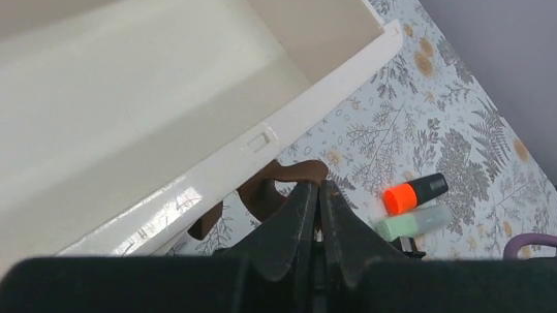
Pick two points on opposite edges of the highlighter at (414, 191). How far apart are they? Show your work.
Real span ≈ 2.6 cm
Edges: (411, 180), (419, 205)
Span in pixels = √((419 - 411)² + (205 - 180)²) = 26 px
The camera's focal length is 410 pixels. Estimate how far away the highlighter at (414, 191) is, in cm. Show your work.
Depth = focal length × real span / span in pixels = 410 × 2.6 / 26 = 41.0 cm
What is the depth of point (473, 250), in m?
0.472
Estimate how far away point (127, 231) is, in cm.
12.0
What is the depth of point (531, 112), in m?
0.678
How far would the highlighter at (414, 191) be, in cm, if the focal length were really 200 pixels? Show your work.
Depth = focal length × real span / span in pixels = 200 × 2.6 / 26 = 20.0 cm
